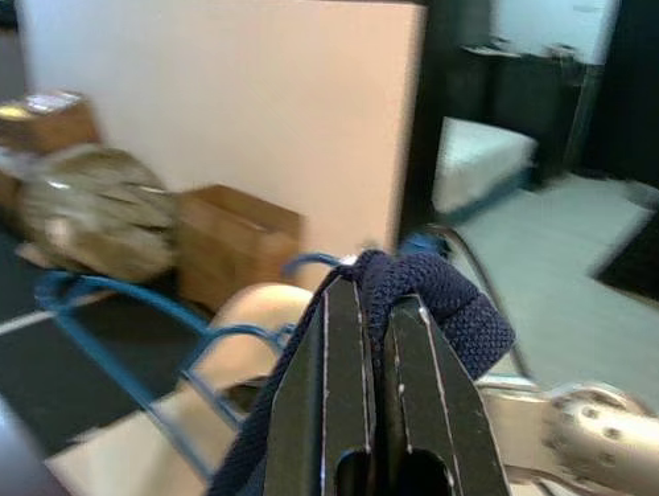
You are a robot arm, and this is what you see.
viewer distance to the point at x=498, y=323 = 109 millimeters
the point at x=608, y=438/the point at x=416, y=429 farther from lens = The point at x=608, y=438
depth reading for the point at x=420, y=320 = 87 millimeters
